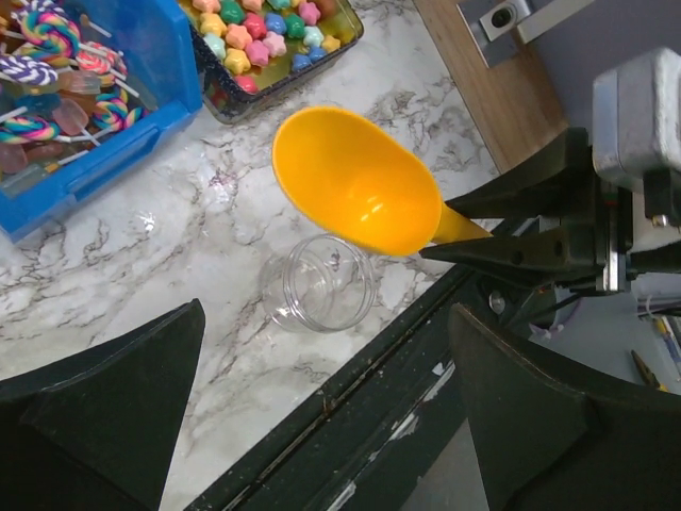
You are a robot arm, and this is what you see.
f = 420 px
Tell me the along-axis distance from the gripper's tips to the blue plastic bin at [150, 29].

20.3 cm

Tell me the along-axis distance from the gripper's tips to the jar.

15.8 cm

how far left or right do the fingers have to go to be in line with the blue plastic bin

11.8 cm to the left

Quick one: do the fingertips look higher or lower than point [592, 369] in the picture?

higher

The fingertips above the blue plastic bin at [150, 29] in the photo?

no

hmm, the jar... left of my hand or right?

left

